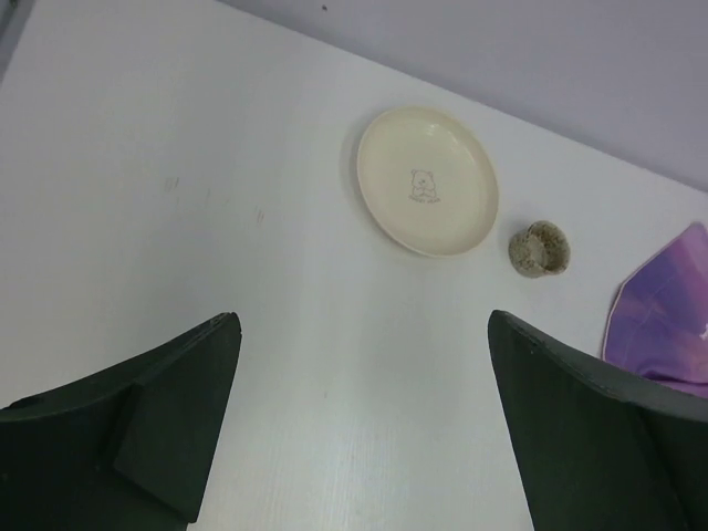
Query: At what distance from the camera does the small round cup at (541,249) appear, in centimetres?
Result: 57.8 centimetres
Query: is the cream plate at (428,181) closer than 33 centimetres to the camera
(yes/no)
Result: no
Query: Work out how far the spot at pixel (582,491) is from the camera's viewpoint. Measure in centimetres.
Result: 8.5 centimetres
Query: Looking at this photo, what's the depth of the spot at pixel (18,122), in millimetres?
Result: 395 millimetres
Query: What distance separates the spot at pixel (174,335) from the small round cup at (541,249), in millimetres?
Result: 461 millimetres
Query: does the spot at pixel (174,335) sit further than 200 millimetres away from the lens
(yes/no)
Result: yes
